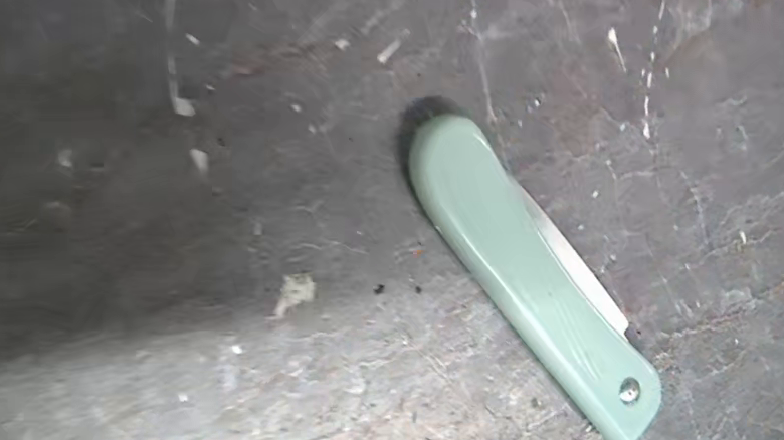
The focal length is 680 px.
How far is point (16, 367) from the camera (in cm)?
15.2
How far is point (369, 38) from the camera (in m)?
0.170
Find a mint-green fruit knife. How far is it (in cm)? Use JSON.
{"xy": [553, 301], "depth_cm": 17.0}
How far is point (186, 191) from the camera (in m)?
0.160
